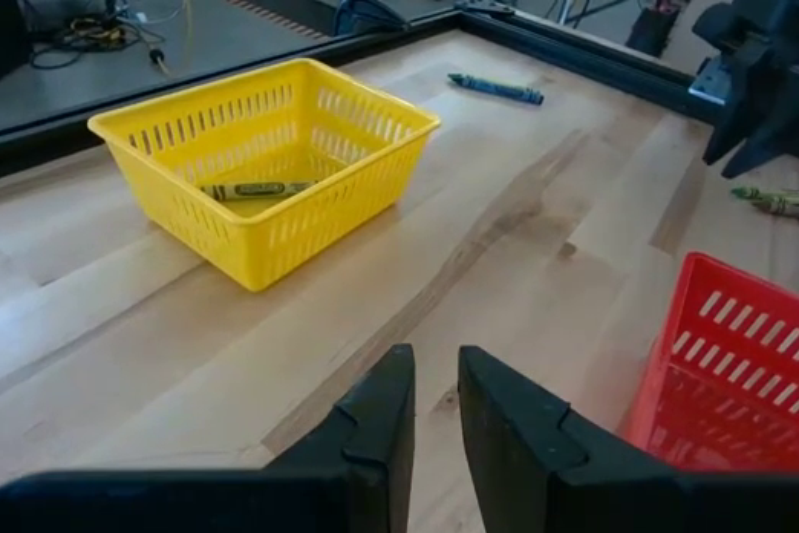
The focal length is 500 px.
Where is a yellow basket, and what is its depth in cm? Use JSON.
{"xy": [285, 123], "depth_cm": 33.1}
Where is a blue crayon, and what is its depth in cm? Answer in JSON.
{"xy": [516, 92], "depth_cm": 47.6}
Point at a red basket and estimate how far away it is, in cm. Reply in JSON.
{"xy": [758, 400], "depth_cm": 23.6}
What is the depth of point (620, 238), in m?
0.331
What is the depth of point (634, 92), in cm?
53.6
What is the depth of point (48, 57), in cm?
222.7
